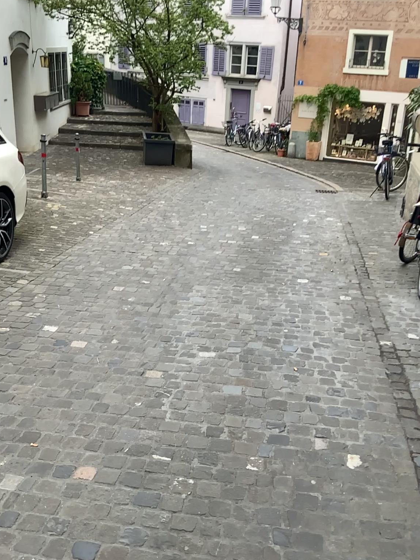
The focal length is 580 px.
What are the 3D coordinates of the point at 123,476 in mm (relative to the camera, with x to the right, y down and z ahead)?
(-359, 815, 2431)

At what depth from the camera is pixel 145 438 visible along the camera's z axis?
2.70 meters

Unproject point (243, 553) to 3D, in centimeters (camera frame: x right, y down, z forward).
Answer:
(12, 95, 205)

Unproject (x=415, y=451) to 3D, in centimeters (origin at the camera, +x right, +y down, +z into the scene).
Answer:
(94, 78, 267)

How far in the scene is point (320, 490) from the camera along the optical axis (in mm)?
2398

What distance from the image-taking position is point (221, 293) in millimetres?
4600

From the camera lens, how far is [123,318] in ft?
13.5

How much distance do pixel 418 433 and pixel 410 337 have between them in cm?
126

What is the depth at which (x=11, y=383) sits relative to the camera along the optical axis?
10.3 ft

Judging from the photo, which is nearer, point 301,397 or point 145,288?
point 301,397

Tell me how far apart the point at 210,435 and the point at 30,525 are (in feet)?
3.01

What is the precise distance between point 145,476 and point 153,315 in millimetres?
1827

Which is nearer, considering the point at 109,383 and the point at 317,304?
the point at 109,383

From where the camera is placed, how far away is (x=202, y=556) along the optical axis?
203cm

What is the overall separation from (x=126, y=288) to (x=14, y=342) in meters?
1.19

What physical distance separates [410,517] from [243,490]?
2.12 feet

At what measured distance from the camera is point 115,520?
7.16 feet

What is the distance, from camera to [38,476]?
94.5 inches

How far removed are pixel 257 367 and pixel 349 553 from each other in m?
1.47

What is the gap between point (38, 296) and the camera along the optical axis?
4.37 m
